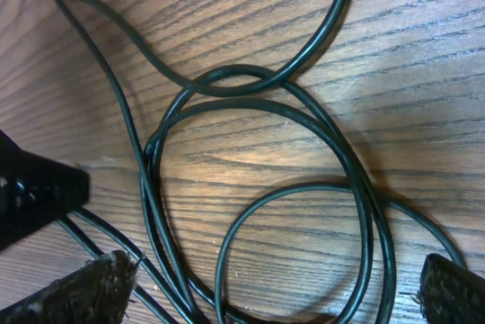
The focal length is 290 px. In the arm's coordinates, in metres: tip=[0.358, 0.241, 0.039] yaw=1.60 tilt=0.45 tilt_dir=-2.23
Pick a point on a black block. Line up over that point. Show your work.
Black block: at (33, 194)
Where the gripper would land: (316, 220)
Gap right in the picture ≈ -0.097 m
Gap up in the picture ≈ 0.018 m
Picture right, in the arm's axes = (cos(yaw), sin(yaw)) = (cos(1.60), sin(1.60)) = (-0.029, 1.000)
Picture up, in the arm's axes = (-sin(yaw), cos(yaw)) = (-1.000, -0.029)
Move = gap right × picture right + gap up × picture up = -0.097 × (-0.029, 1.000) + 0.018 × (-1.000, -0.029) = (-0.015, -0.098) m
Target = tip + move = (0.358, 0.241) + (-0.015, -0.098) = (0.343, 0.143) m
Distance to move = √((-0.015)² + (-0.098)²) = 0.099 m
Already lined up (within 0.02 m)? 0.099 ≥ 0.02, so no
